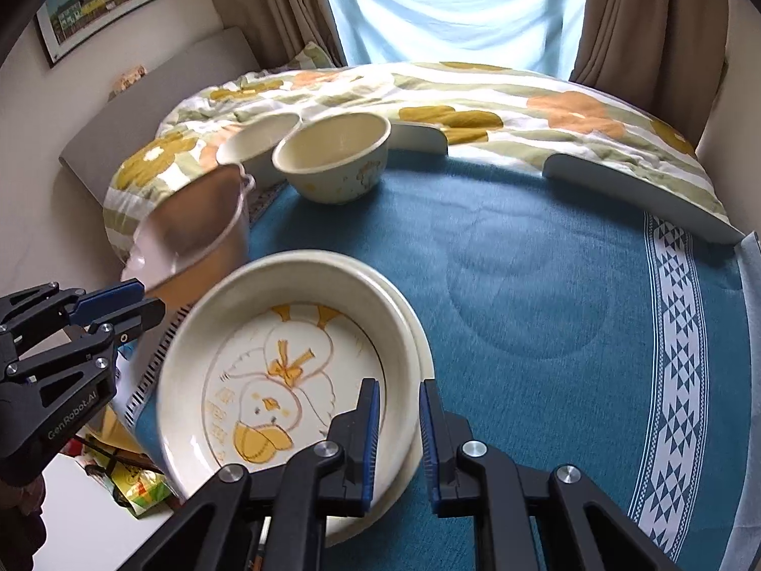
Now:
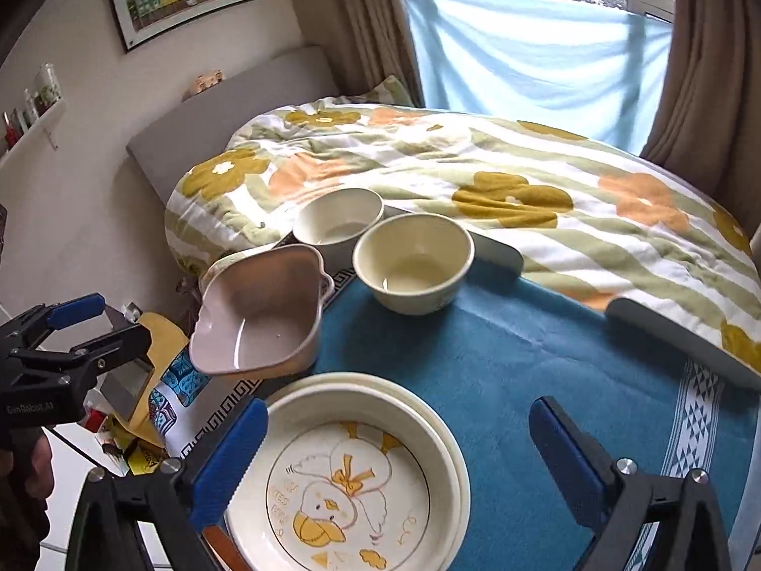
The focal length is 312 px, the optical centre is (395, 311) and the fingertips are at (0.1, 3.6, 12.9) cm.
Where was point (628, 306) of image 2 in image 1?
[565, 162]
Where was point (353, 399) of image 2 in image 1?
[278, 274]
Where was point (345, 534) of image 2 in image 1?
[291, 437]
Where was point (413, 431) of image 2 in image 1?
[349, 290]
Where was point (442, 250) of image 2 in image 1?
[363, 141]
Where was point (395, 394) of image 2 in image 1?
[323, 256]
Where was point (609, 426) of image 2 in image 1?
[578, 273]
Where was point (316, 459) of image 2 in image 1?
[249, 356]
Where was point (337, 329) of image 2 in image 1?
[267, 236]
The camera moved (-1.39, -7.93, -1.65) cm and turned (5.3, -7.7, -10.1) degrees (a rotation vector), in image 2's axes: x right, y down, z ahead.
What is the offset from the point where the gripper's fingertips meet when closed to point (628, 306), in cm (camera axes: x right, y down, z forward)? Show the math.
In image 1: (565, 162)
Lens distortion: too large to triangulate
Depth ≈ 24.1 cm
Right of the camera ≈ 22.6 cm
Down from the camera ≈ -0.4 cm
Offset = (right, down, depth) - fingertips = (22.6, -0.4, 24.1) - (0.1, 3.6, 12.9) = (22.5, -4.0, 11.2) cm
Between the fingers? no
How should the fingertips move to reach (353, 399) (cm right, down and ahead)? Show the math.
In image 1: (278, 274)
Lens distortion: small
Without the rotation = (278, 274) rotated by (-5.3, 7.7, 10.1) degrees = (330, 288)
Shift in y = 288 - 399 = -111 px
Pixels from centre = 288 - 311 = -23 px
Depth = (focal length × move down - pixels from centre × move ahead) / shift = (312 × (-7.93) - (-23) × (-1.65)) / (-111) = (-2474.16 - 37.95) / (-111) = -2512.11 / (-111) = 22.6 cm
Right of the camera ≈ -3.2 cm
Down from the camera ≈ 6.6 cm
Offset = (right, down, depth) - fingertips = (-3.2, 6.6, 22.6) - (0.1, 3.6, 12.9) = (-3.3, 3.0, 9.7) cm
Between the fingers? no
